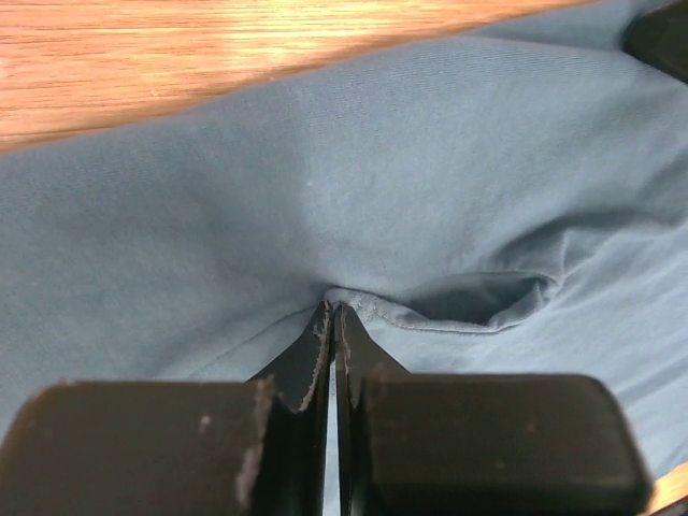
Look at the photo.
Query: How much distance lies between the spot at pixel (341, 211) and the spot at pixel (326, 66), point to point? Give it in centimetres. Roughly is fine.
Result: It's about 5 centimetres.
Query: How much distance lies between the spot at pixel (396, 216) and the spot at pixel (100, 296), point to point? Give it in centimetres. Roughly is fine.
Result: It's about 10 centimetres.
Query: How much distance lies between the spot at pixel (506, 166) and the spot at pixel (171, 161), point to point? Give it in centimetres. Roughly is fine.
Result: It's about 12 centimetres.
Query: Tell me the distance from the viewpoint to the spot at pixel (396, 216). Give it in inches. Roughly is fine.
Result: Approximately 6 inches.
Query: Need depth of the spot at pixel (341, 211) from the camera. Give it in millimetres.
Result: The depth is 146 millimetres.
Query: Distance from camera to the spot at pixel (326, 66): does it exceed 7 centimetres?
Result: yes
